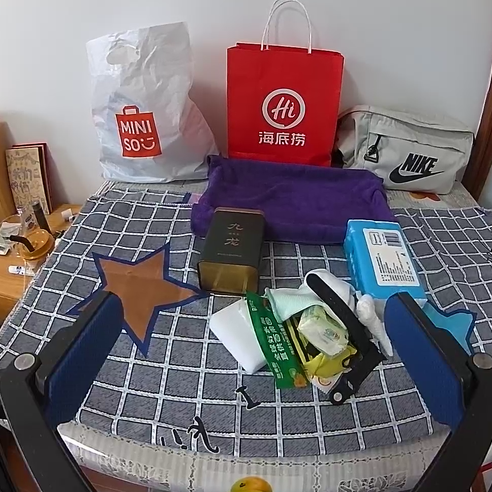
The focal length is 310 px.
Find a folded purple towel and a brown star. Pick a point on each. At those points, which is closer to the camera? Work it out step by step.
Folded purple towel: pixel (290, 201), depth: about 60.7 cm
Brown star: pixel (146, 292), depth: about 40.6 cm
Depths: 40.6 < 60.7
Closer to the camera: brown star
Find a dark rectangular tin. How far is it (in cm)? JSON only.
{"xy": [232, 251], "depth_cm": 40.0}
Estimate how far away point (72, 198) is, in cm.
86.7
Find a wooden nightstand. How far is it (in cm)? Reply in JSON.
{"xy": [1, 284], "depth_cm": 56.3}
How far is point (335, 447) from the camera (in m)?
0.24
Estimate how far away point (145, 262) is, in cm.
45.4
